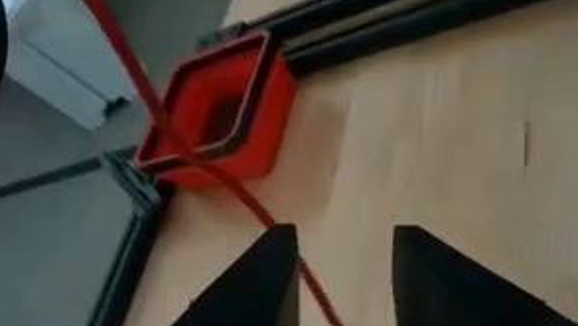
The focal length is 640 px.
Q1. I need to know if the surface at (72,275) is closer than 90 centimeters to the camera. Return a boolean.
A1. false

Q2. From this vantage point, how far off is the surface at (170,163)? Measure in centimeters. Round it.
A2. It's roughly 48 centimeters from the lens.

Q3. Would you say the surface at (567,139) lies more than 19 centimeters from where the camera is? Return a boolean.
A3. true

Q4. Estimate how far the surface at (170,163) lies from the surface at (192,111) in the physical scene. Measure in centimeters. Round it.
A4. Roughly 8 centimeters.

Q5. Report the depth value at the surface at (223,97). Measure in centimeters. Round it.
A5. It's 55 centimeters away.

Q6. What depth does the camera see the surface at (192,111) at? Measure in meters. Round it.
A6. It's 0.55 meters away.

